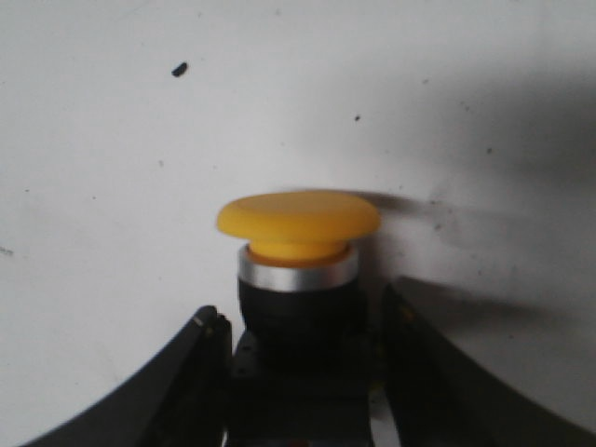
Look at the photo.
How far apart are pixel (507, 47) and the button at (298, 223) in real space, point to point?
I'd say 0.066 m.

Depth reading at pixel (323, 314)?
About 0.102 m from the camera.

From this vantage point, how far off is pixel (196, 178)?
Estimated at 0.150 m.

Depth of the button at (298, 223) from the viewer?
Maybe 0.101 m.

So how far is pixel (323, 314) from pixel (196, 178)?
Estimated: 0.070 m.

Compute the depth of pixel (507, 47) in camera coordinates.
Somewhere near 0.110 m.

